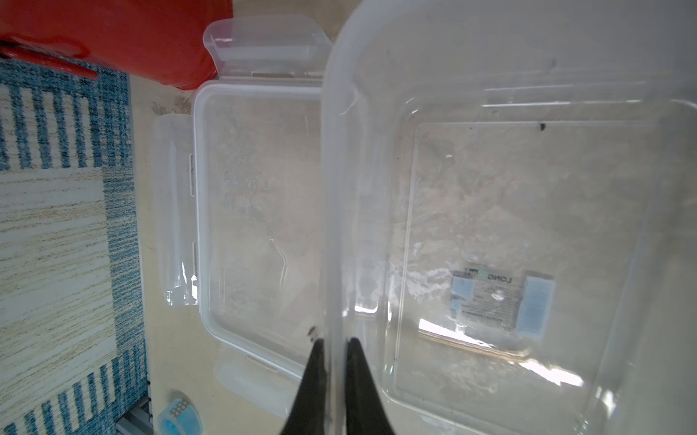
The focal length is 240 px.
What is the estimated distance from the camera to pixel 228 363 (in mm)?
250

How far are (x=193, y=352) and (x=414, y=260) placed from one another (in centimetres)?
27.0

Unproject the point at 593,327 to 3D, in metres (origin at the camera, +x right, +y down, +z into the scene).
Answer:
(0.133, 0.057, 0.126)

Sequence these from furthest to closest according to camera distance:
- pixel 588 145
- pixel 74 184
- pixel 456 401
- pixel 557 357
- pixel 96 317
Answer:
1. pixel 96 317
2. pixel 74 184
3. pixel 456 401
4. pixel 557 357
5. pixel 588 145

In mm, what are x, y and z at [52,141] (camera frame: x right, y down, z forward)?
(-304, -70, 259)

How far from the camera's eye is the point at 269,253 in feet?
0.637

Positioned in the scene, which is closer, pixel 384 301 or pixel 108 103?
pixel 384 301

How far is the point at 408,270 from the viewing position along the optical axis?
15.6cm

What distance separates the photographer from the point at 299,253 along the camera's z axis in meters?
0.184

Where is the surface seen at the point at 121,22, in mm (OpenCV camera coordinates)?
(-116, -95, 131)

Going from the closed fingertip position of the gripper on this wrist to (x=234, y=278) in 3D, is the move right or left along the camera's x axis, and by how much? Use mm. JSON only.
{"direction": "left", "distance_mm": 89}

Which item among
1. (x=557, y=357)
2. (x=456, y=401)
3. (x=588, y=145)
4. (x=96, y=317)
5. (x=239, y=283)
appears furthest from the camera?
(x=96, y=317)

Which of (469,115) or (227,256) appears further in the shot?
(227,256)

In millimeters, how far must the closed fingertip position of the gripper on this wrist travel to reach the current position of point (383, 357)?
99

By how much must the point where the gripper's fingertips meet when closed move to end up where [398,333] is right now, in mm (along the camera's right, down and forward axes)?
(42, 28, 72)

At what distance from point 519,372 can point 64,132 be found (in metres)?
0.456

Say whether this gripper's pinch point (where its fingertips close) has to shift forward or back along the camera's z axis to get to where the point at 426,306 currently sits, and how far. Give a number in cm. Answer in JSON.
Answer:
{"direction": "forward", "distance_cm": 6.1}

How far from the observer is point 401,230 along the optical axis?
153 mm

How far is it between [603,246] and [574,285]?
0.023 metres

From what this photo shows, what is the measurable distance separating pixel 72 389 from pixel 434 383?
0.427 metres

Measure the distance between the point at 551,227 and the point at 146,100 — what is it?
0.329 m

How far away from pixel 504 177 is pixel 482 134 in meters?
0.024

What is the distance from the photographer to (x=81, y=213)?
0.287 m

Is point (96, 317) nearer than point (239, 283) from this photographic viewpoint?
No

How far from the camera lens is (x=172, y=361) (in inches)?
11.62

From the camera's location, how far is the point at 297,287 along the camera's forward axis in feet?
0.623

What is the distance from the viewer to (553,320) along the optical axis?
0.132 meters
